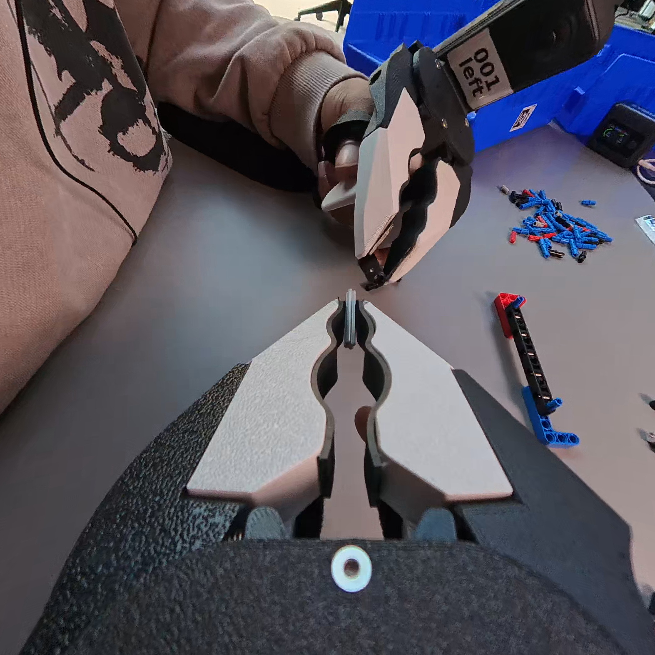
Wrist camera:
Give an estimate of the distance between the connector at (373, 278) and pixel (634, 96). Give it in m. 0.603 m
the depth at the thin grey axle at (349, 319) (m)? 0.132 m
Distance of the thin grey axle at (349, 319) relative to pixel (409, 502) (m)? 0.075 m
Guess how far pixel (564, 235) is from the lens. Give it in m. 0.324 m
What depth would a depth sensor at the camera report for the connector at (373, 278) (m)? 0.153 m
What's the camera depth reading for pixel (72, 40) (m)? 0.194 m
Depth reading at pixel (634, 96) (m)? 0.453 m
